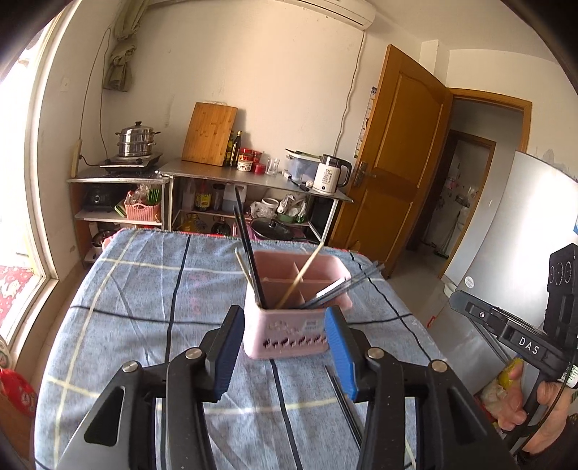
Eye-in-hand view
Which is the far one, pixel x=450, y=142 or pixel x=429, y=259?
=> Pixel x=429, y=259
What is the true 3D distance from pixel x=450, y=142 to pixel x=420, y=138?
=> Around 1.75 meters
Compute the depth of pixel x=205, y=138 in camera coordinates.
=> Around 1.31 meters
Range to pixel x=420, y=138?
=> Around 1.32 meters
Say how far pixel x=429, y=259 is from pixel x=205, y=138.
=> Around 3.40 meters
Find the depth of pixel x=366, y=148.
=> Around 1.31 meters
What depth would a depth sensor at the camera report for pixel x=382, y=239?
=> Around 1.77 meters
